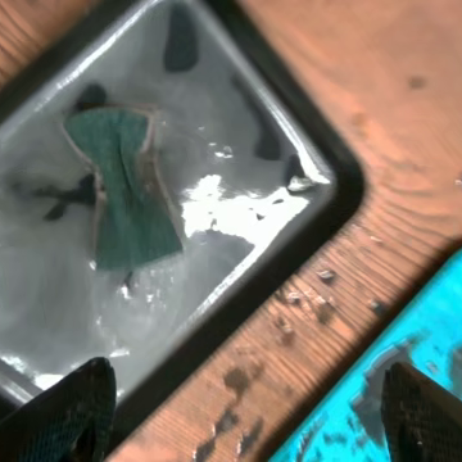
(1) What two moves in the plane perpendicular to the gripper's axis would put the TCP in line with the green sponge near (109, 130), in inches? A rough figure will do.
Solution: You'd move 3 inches to the left and 1 inch up.
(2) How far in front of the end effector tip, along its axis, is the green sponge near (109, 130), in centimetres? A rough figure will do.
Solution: 16 centimetres forward.
